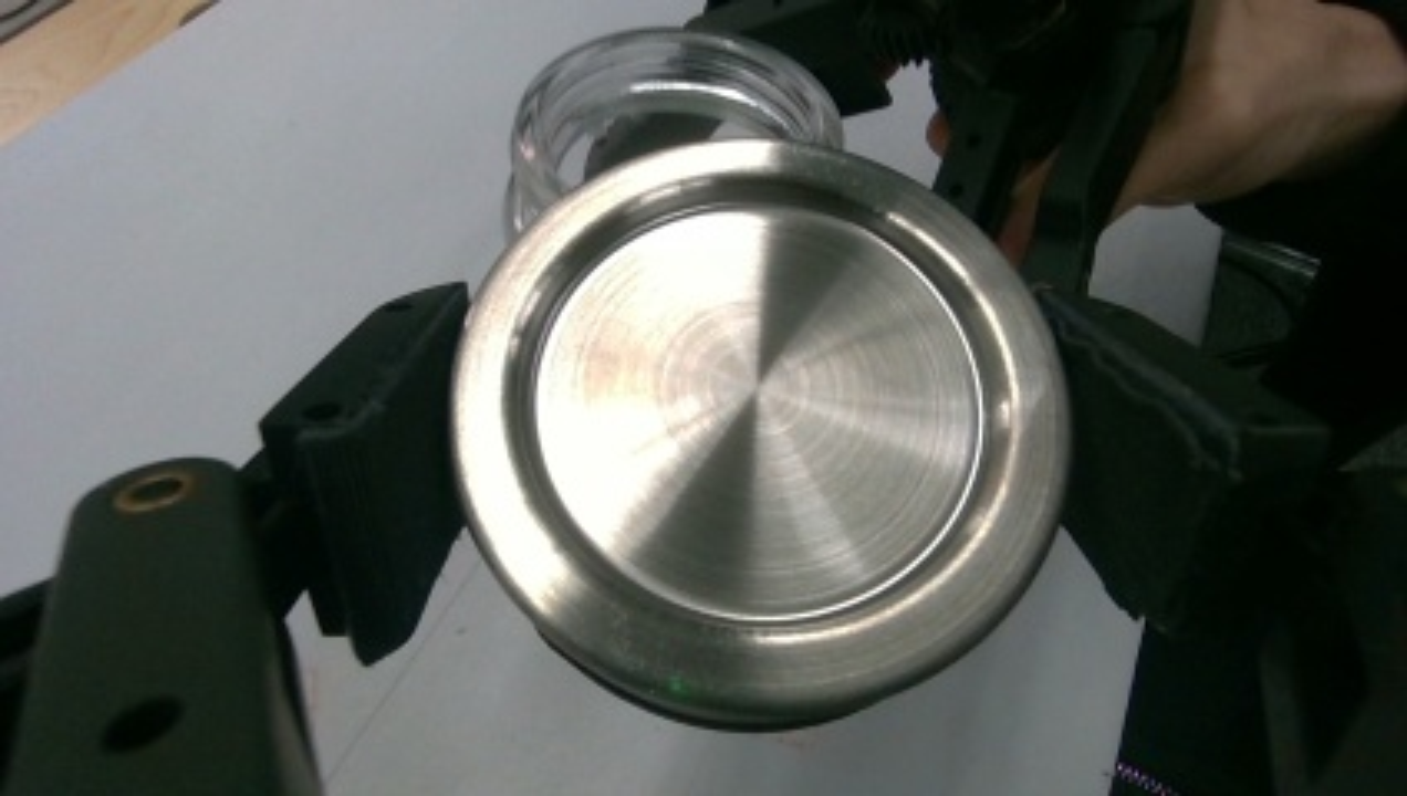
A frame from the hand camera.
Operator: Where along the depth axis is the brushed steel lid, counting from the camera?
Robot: 8.6 cm
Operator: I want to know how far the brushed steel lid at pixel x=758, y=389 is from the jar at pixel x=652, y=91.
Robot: 10.4 cm
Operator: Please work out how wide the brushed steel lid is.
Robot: 7.0 cm
